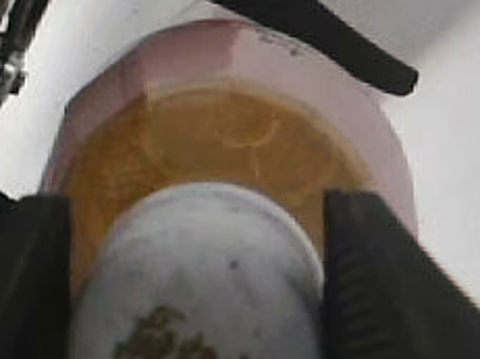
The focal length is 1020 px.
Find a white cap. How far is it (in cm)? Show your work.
Location: (198, 306)
Edges: (71, 330), (318, 335)
Apparent size = √((318 - 71)² + (335 - 330)²) = 247 px
Physical size ≈ 2.6 cm
Distance from the camera = focal length · physical size / apparent size = 1020 · 2.6 / 247 = 10.7 cm
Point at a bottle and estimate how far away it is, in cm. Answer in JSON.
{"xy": [198, 154], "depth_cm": 14.5}
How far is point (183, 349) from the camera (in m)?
0.107
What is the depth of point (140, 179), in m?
0.146
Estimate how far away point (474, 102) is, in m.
0.323
